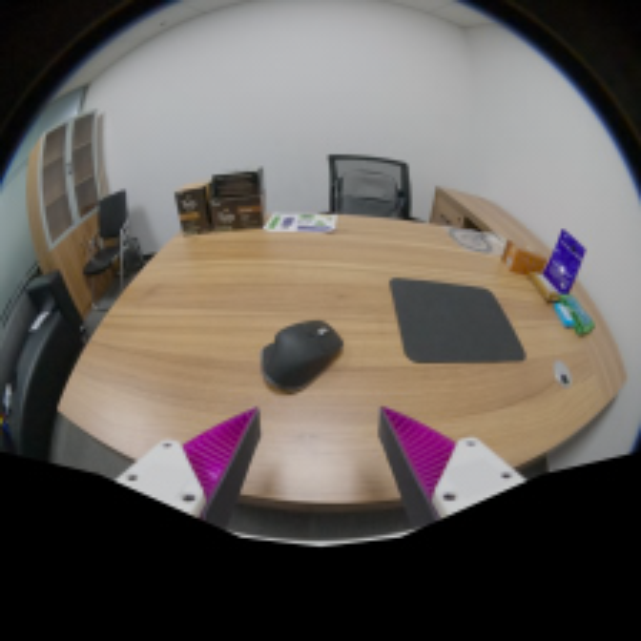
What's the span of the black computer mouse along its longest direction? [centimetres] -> 10.6
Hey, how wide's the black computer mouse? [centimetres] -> 7.1
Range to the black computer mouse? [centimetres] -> 29.5
